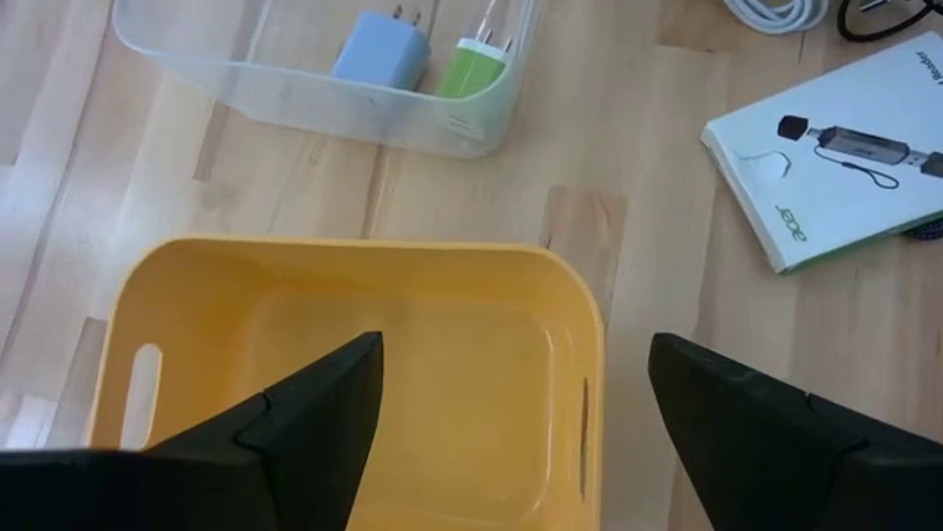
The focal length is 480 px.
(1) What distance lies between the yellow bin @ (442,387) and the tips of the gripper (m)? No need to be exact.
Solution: Roughly 0.16 m.
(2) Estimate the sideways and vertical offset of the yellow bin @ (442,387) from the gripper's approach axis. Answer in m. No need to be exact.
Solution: Left: 0.03 m and down: 0.09 m.
